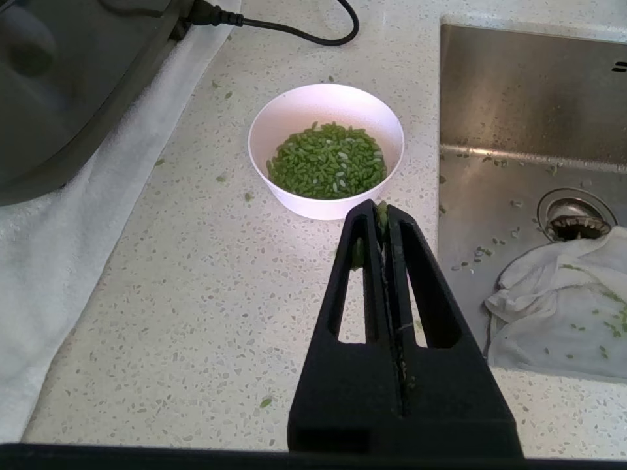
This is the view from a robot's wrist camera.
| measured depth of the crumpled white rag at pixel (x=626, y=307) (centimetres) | 48.5 |
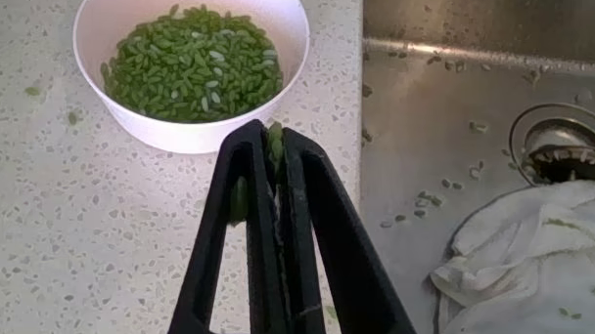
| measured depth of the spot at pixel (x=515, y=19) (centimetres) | 64.1 |
